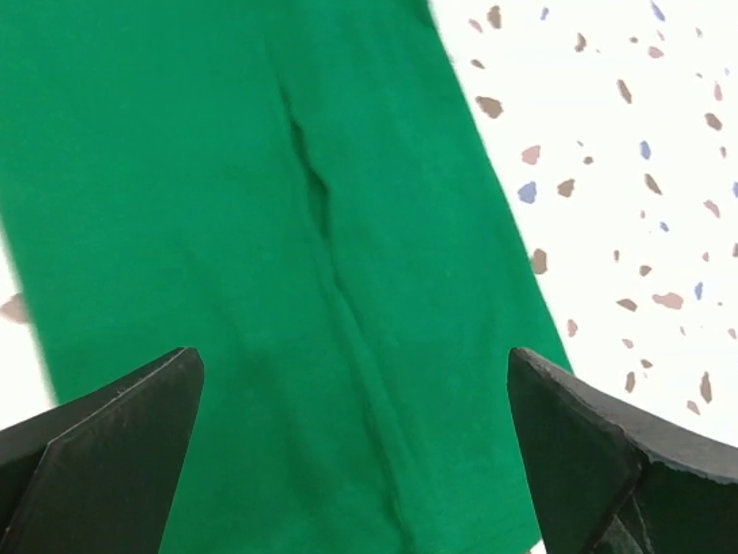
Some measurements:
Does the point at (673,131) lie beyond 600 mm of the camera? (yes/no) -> no
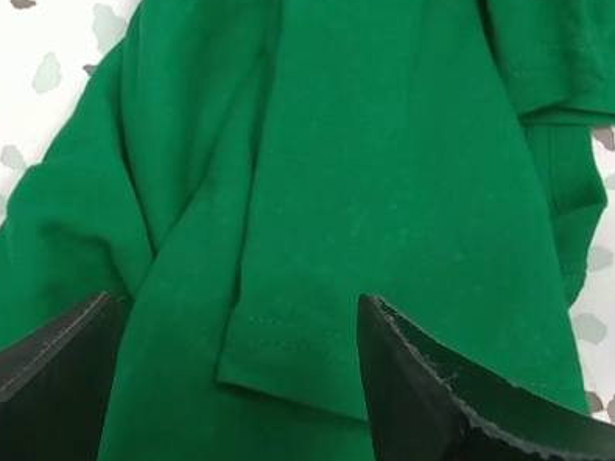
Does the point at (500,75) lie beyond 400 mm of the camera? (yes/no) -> no
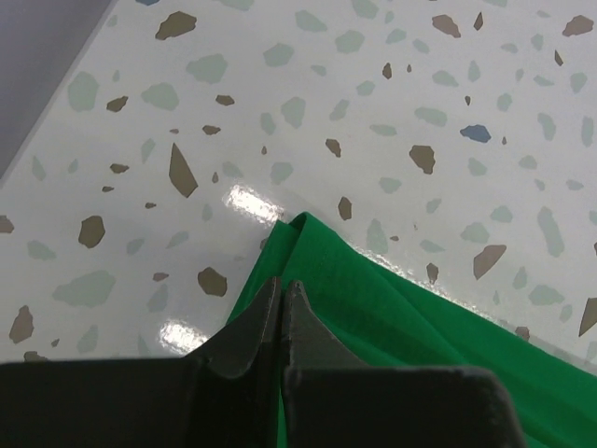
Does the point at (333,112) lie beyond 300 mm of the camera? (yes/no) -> no
